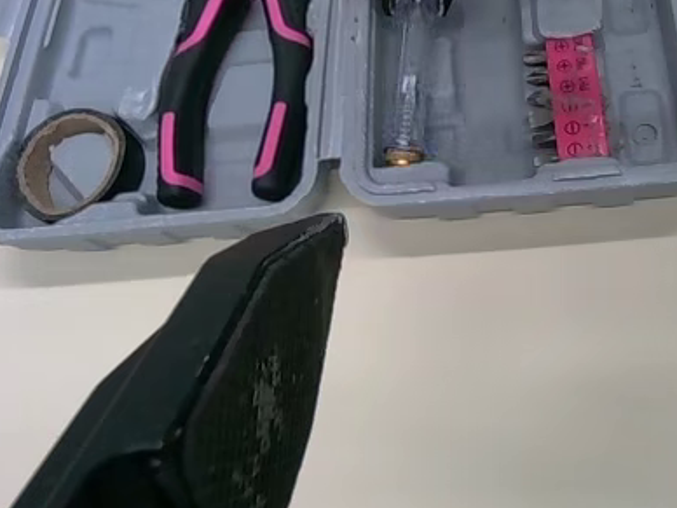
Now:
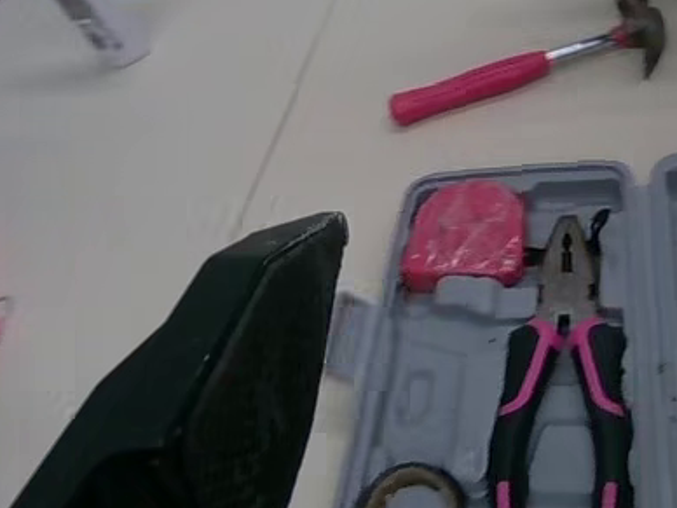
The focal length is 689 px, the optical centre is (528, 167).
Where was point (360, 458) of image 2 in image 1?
[14, 109]
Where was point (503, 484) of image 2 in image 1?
[168, 115]
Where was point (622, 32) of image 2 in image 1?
out of view
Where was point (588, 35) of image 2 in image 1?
out of view
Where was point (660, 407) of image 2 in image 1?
[341, 29]
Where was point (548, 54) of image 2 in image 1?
out of view
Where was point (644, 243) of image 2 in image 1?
out of view
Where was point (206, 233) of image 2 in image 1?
out of view
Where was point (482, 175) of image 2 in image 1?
out of view
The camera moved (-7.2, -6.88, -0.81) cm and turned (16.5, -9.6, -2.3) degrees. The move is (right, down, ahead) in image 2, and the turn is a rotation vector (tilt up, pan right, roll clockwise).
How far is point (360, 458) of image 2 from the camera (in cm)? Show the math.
Match in image 1: (14, 109)
Lens distortion: too large to triangulate
Estimated depth ≈ 26.5 cm
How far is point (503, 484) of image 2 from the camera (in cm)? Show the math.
Match in image 1: (168, 115)
Lens distortion: small
Corrected for the turn = (168, 115) rotated by (-16.5, 9.6, 2.3) degrees = (299, 301)
Shift in x = 299 - 503 = -204 px
Pixels from centre = 299 - 528 = -229 px
Depth = (focal length * move right - pixels from centre * move ahead) / shift = (689 * (-7.2) - (-229) * (-0.81)) / (-204) = (-4960.8 - 185.49) / (-204) = -5146.29 / (-204) = 25.2 cm
